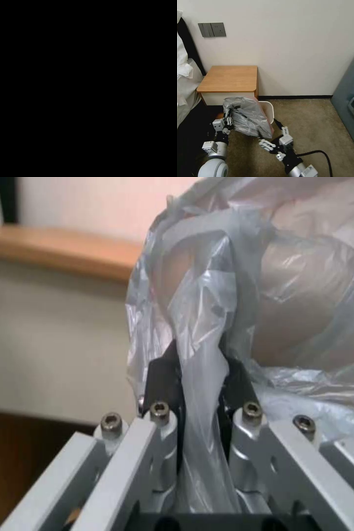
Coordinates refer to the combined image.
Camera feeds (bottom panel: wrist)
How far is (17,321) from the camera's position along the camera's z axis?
0.261 m

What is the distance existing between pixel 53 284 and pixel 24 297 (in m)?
0.036

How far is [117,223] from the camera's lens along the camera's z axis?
544mm

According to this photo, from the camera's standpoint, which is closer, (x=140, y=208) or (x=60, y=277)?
(x=60, y=277)

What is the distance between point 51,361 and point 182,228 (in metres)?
0.220

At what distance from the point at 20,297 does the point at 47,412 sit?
109 millimetres

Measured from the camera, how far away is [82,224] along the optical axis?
1.779 feet

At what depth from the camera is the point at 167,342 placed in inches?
5.36

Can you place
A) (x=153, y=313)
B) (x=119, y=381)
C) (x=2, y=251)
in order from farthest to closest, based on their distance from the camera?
(x=119, y=381)
(x=2, y=251)
(x=153, y=313)

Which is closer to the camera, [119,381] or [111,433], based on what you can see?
[111,433]

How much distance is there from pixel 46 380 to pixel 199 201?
0.790ft

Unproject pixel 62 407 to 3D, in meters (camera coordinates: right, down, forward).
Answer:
(-0.142, 0.049, 0.293)

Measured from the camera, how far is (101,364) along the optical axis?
0.917 feet

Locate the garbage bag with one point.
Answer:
(280, 300)

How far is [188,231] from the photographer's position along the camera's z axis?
121 millimetres

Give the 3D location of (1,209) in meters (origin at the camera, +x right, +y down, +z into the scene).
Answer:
(-0.357, -0.220, 0.476)

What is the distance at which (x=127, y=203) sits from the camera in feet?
1.757

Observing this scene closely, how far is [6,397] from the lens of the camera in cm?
28.8
